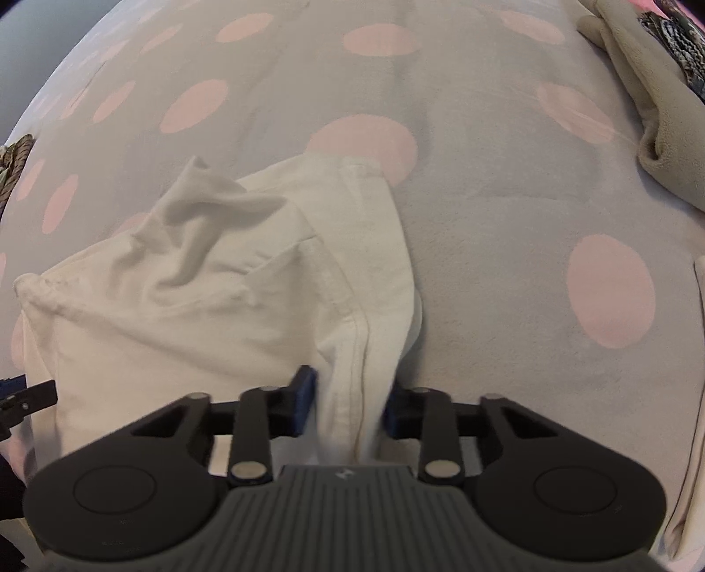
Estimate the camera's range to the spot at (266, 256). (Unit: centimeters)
14.0
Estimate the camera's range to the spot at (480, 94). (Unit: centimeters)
19.9
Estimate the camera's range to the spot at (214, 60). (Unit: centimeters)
26.0
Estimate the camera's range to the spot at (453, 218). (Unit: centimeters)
17.5
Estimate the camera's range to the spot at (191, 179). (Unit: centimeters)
14.1
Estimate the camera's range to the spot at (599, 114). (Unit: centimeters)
18.3
